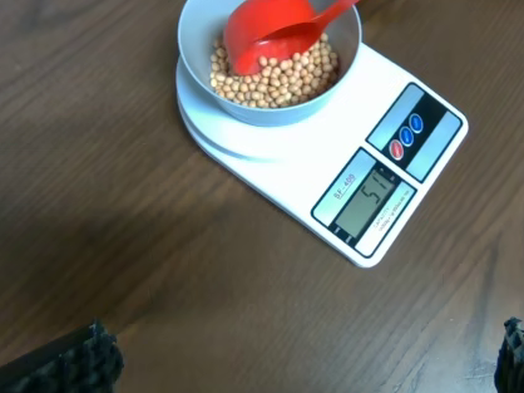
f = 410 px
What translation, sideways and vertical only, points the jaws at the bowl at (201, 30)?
77 mm left and 59 mm up.
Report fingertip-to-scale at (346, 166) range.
225 mm.
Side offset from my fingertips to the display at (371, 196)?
46 mm right.
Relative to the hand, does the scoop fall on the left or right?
Left.
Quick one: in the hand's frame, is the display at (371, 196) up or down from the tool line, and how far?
55 mm down.
